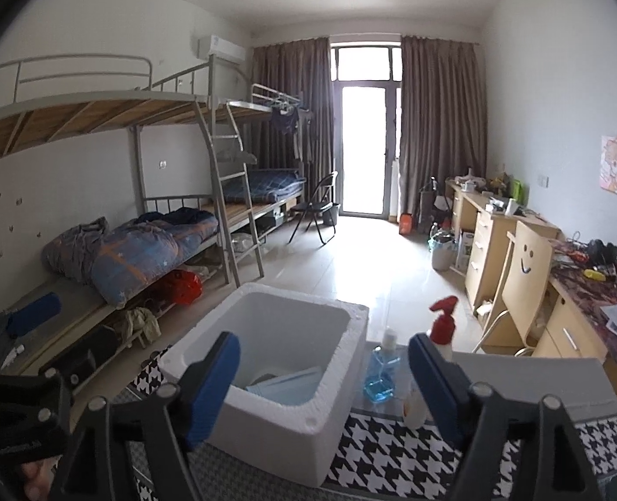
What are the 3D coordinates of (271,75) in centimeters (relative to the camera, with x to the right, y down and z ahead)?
(-57.2, -255.5, 329.1)

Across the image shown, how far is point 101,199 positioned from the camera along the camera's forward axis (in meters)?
1.753

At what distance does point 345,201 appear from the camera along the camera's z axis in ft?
12.476

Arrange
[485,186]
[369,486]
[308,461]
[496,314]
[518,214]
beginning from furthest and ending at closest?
[485,186] → [518,214] → [496,314] → [369,486] → [308,461]

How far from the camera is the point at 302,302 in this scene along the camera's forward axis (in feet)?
1.028

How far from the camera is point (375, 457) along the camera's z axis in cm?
25.1

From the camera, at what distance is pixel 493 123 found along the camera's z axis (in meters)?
2.384

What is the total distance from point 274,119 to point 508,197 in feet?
8.137

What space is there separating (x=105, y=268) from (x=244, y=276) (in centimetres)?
130.5

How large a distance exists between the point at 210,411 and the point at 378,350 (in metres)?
0.289

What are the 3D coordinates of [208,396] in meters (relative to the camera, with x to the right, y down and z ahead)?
(-0.036, 0.050, 0.079)

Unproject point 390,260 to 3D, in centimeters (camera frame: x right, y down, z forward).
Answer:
(77.9, 9.1, 246.8)

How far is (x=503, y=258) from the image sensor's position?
1.383 m

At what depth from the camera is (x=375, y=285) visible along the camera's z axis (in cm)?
206.5

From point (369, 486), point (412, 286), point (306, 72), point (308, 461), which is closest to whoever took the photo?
point (308, 461)

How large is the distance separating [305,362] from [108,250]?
1219 mm

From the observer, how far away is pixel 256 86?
212.7cm

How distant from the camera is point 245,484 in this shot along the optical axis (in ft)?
0.723

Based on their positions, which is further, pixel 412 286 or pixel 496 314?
pixel 412 286

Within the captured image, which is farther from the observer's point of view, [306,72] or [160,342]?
[306,72]

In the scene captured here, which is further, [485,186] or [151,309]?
[485,186]

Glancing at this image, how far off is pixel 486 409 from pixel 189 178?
3214 mm

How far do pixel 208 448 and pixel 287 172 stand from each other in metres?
3.564
